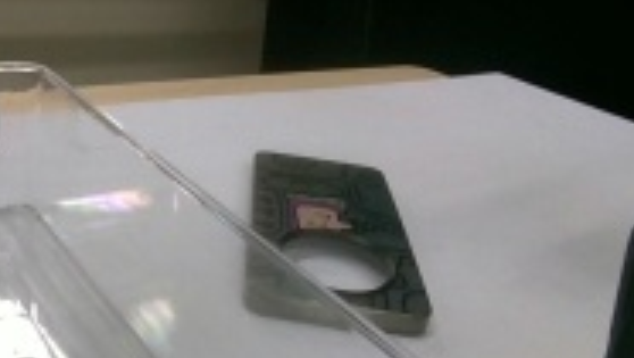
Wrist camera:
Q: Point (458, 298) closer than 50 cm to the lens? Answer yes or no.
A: yes
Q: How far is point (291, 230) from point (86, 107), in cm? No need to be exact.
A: approx. 12 cm
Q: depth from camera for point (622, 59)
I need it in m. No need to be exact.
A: approx. 1.47 m
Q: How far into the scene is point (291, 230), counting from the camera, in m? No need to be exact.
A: approx. 0.36 m
